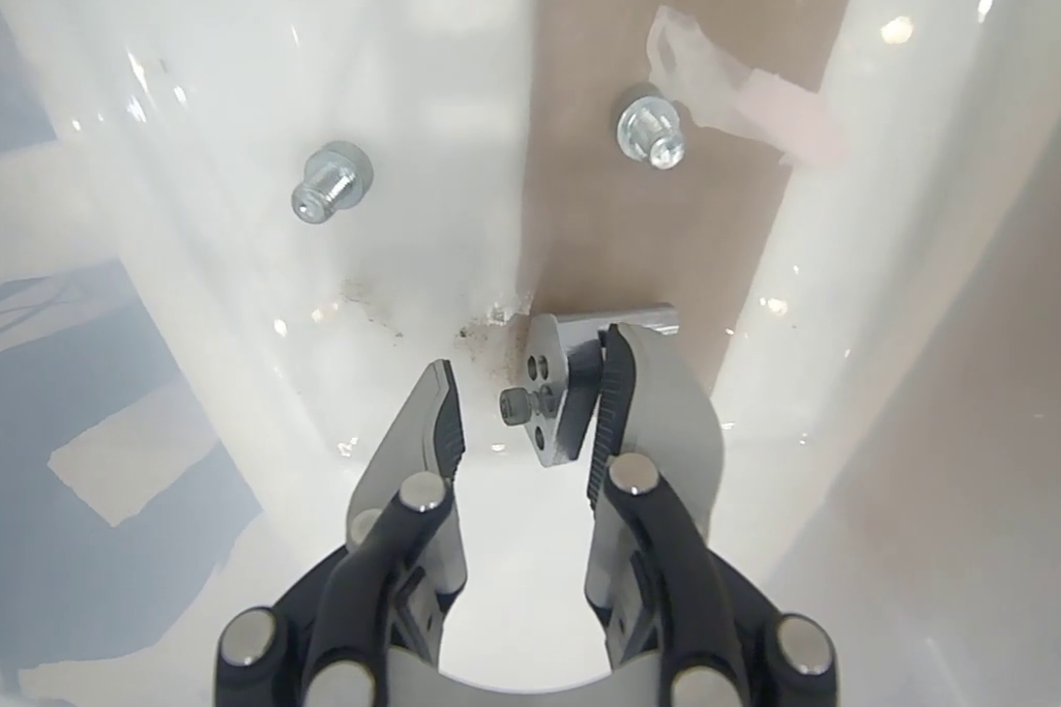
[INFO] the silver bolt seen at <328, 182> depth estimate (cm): 10
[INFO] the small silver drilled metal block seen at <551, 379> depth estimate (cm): 13
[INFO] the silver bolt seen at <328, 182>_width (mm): 12
